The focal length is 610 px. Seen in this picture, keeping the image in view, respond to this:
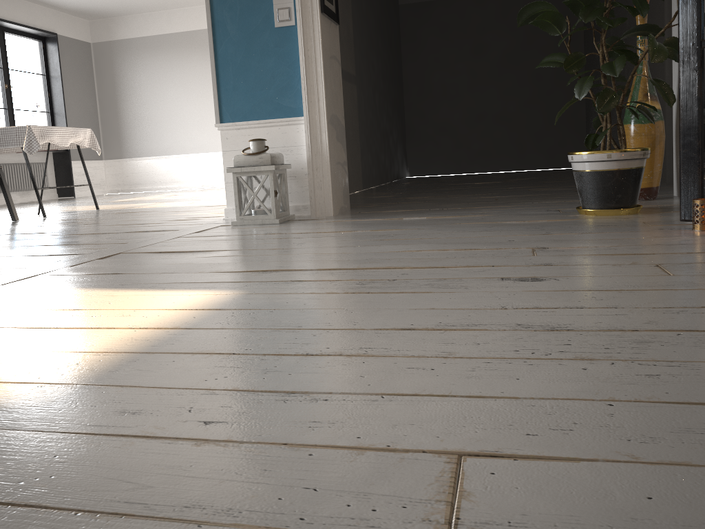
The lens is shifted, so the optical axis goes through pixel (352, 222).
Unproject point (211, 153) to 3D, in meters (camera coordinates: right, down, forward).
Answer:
(-2.37, -1.17, 10.24)

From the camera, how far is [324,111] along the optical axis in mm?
3553

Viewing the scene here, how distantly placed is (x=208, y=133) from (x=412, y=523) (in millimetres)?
10165

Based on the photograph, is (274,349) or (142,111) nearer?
(274,349)

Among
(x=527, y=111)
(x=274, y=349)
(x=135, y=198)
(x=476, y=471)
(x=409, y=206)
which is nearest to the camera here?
(x=476, y=471)

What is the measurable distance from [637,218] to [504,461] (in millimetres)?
2272

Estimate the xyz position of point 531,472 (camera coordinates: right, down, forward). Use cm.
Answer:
(18, 25, 62)

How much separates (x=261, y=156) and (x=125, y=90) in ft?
26.8

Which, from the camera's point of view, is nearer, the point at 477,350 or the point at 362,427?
the point at 362,427

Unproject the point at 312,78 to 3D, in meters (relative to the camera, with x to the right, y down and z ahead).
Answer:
(-0.23, -0.84, 3.54)

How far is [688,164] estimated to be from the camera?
228 cm

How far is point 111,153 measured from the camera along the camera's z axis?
35.2 feet

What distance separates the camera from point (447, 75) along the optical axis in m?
9.22

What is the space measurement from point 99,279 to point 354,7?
200 inches

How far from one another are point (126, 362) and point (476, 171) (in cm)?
860

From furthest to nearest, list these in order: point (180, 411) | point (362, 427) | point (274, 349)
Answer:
1. point (274, 349)
2. point (180, 411)
3. point (362, 427)

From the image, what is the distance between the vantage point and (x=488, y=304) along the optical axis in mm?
1305

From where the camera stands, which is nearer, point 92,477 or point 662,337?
point 92,477

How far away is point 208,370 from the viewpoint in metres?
0.99

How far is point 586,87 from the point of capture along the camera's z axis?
2723 millimetres

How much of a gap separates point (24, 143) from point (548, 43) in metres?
7.00

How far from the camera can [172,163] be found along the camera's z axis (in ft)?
34.3

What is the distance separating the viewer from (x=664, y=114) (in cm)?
463
